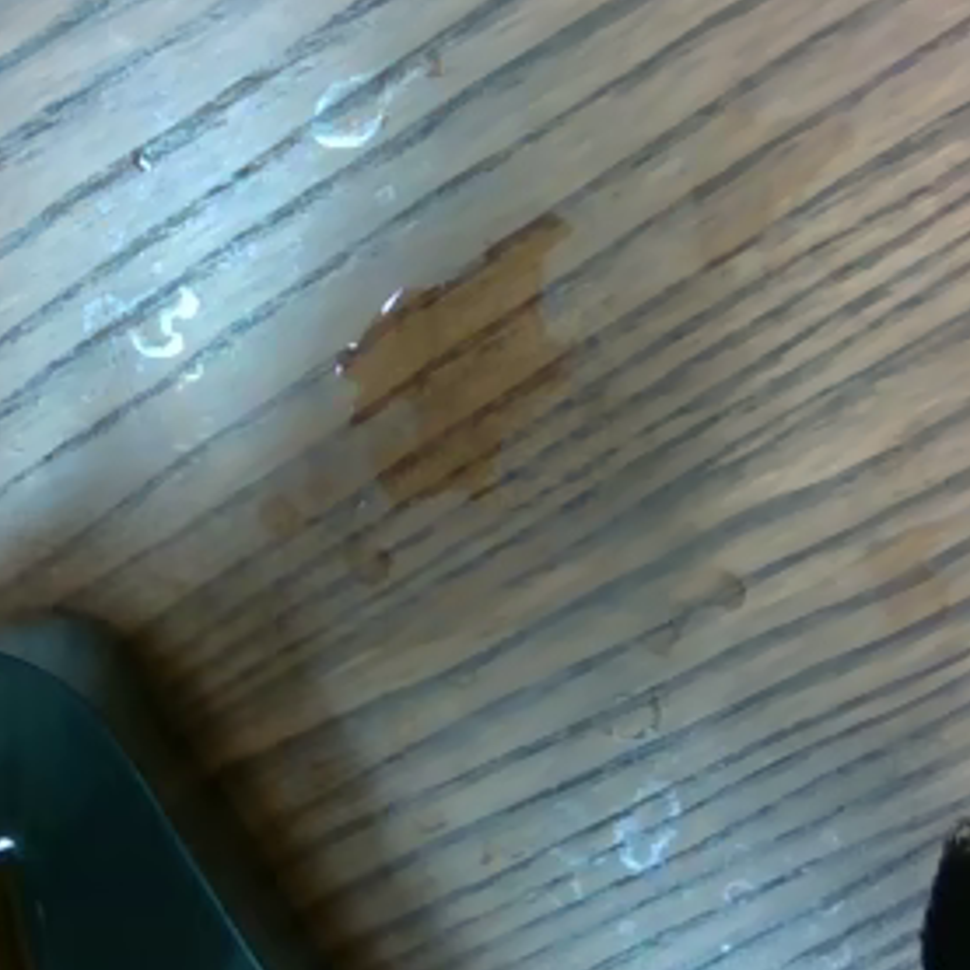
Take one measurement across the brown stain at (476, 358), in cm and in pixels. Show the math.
True span: about 2.6 cm
Opposite edges: (435, 285), (517, 431)
Span in pixels = sqrt((517 - 435)^2 + (431 - 285)^2) = 167 px
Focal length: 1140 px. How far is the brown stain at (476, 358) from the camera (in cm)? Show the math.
Distance = focal length * true span / span in pixels = 1140 * 2.6 / 167 = 17.7 cm
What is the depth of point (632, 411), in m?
0.174
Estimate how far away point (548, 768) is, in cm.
18.3
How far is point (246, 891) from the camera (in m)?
0.178
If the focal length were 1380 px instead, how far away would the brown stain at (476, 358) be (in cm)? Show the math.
Distance = focal length * true span / span in pixels = 1380 * 2.6 / 167 = 21.5 cm
